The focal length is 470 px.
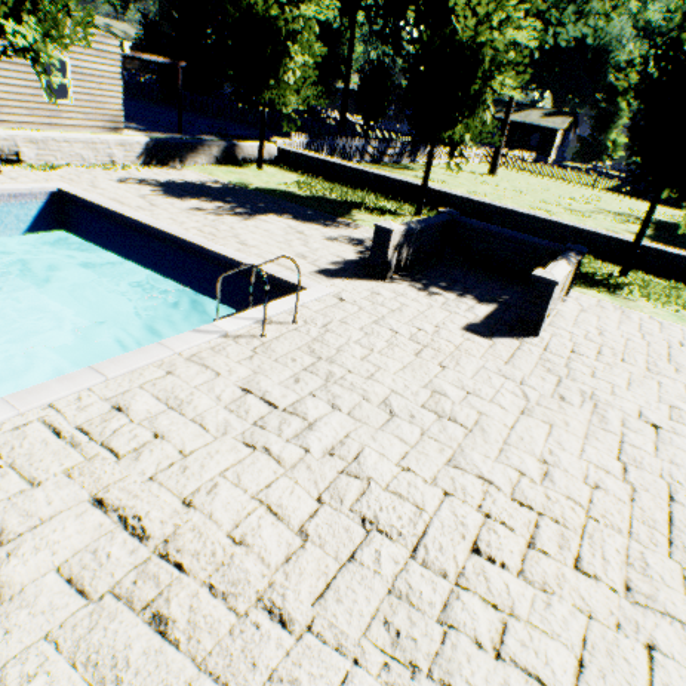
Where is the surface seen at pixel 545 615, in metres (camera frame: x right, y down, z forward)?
(1.49, 1.99, 3.40)

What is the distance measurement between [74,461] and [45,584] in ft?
3.77

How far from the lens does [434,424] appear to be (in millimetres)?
5317

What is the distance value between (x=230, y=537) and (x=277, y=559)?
409mm

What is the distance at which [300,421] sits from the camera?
503 cm

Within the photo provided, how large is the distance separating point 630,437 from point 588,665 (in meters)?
3.33

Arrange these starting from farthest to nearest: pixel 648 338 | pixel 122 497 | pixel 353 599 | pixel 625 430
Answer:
1. pixel 648 338
2. pixel 625 430
3. pixel 122 497
4. pixel 353 599

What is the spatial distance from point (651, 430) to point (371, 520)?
4.21 m

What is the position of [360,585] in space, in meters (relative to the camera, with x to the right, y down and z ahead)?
(0.14, 1.75, 3.43)

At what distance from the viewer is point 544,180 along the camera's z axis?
38.7 m

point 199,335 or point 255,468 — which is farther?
point 199,335

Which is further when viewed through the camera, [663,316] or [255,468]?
[663,316]

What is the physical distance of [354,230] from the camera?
12.7m

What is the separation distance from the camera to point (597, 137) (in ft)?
202

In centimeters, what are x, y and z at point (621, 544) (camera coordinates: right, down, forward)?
(250, 180, 409)

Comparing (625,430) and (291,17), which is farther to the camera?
(291,17)

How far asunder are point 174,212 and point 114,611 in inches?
388

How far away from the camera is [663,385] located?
7077mm

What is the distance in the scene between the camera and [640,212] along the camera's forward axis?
95.1 feet

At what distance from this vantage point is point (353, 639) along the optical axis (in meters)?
3.08

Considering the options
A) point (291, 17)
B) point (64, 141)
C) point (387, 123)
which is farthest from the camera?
point (387, 123)

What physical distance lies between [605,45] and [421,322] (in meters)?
74.7

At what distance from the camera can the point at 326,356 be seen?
635cm
